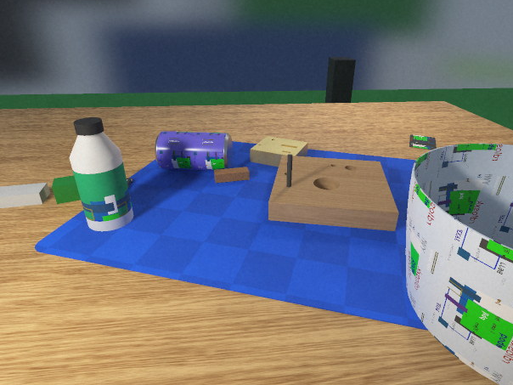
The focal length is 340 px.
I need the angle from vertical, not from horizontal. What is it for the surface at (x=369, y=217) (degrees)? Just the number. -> 0
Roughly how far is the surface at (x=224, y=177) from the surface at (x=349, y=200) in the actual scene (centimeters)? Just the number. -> 21
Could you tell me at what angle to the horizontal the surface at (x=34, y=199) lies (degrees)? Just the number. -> 90
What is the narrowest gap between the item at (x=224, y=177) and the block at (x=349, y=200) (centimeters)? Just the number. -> 5
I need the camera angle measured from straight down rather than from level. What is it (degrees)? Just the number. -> 61
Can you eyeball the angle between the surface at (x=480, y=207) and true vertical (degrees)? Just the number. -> 9
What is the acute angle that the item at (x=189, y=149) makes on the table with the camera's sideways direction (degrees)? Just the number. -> 5
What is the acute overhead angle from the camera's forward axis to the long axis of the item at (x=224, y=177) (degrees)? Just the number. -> 78
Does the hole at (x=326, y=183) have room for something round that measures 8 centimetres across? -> No
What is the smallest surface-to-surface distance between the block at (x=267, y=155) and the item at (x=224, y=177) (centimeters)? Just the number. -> 5
